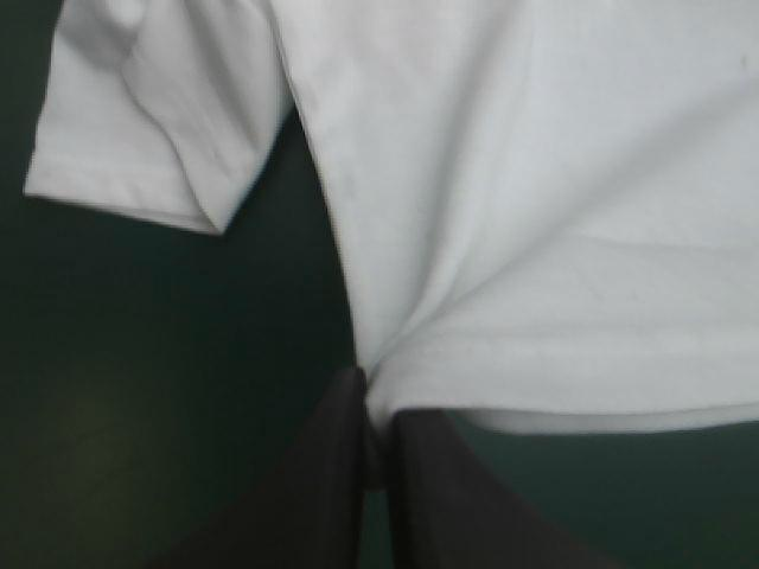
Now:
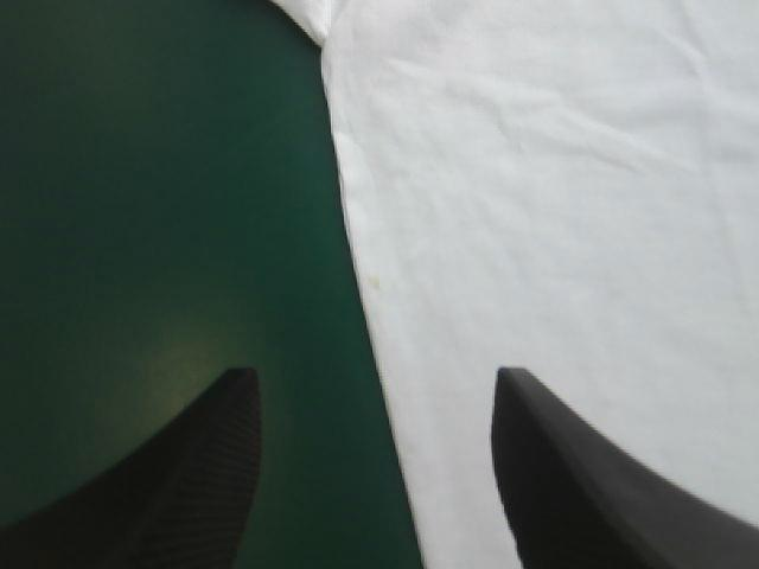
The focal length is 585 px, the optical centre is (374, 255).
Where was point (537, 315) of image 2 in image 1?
out of view
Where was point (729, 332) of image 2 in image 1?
out of view
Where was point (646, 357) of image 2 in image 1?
out of view
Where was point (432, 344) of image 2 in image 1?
out of view
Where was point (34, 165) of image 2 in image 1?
out of view
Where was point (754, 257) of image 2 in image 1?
out of view
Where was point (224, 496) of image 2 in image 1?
on the gripper
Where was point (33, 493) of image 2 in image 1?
out of view
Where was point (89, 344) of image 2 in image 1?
out of view
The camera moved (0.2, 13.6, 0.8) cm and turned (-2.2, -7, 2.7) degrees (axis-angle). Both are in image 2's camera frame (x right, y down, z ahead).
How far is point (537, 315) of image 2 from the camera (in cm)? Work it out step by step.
Match in image 1: out of view, so can't triangulate
Depth ≈ 23.1 cm
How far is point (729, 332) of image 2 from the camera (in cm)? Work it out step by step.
Match in image 1: out of view, so can't triangulate
Depth ≈ 23.1 cm
